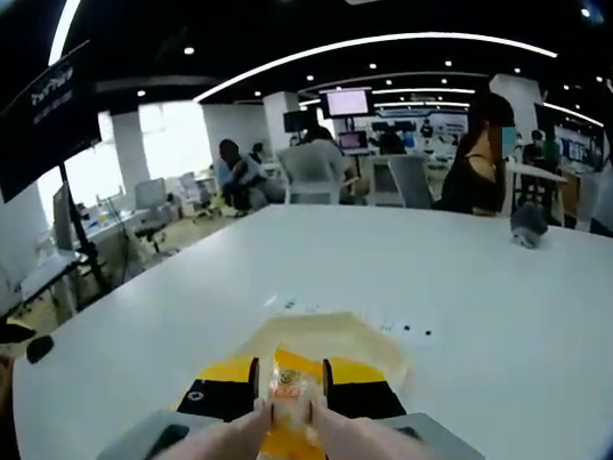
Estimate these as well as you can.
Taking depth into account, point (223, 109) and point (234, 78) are 1.72 m apart.
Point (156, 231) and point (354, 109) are 2.53 m apart.
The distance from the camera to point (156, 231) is 2.23 m.
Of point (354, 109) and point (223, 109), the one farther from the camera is point (223, 109).
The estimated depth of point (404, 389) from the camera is 0.21 m.
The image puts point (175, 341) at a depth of 0.32 m.
